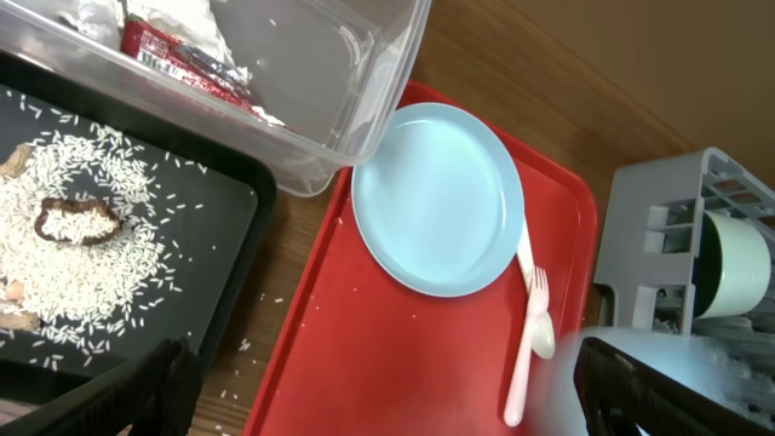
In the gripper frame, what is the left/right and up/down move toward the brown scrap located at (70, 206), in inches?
8.0 left, 1.2 down
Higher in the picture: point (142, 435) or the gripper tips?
the gripper tips
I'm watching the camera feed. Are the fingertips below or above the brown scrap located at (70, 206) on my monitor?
below
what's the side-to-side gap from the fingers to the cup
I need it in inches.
12.4 right
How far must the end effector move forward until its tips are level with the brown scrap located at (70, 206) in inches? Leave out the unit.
6.2
